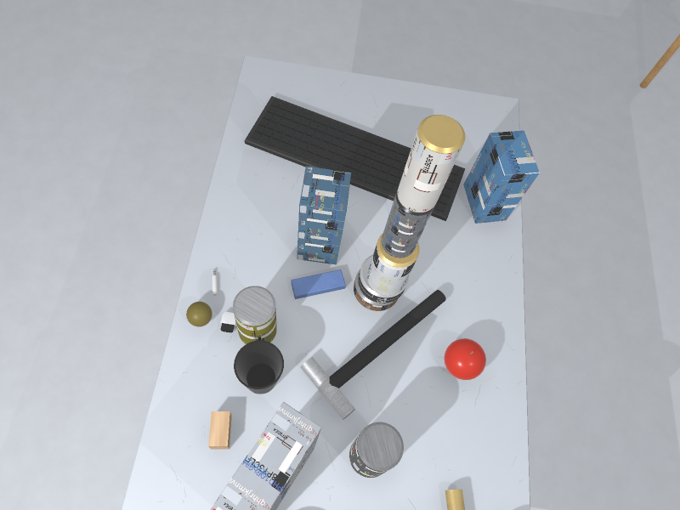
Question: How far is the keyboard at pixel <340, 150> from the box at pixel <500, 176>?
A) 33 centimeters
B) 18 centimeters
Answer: A

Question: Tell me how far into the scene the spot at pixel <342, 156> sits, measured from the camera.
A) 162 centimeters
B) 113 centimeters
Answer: B

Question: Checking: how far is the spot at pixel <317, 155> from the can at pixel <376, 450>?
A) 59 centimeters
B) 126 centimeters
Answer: A

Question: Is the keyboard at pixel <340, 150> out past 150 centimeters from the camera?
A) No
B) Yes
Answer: A

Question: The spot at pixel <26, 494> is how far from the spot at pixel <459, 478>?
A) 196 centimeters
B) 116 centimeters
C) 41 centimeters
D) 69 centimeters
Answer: B

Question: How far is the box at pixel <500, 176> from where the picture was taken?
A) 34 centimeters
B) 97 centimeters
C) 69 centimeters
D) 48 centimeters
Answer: B

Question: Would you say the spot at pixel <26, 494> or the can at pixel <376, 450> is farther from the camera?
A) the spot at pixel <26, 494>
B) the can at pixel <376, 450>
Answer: A

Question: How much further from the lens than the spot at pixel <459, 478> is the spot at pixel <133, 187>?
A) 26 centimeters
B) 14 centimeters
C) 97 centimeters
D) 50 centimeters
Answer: C

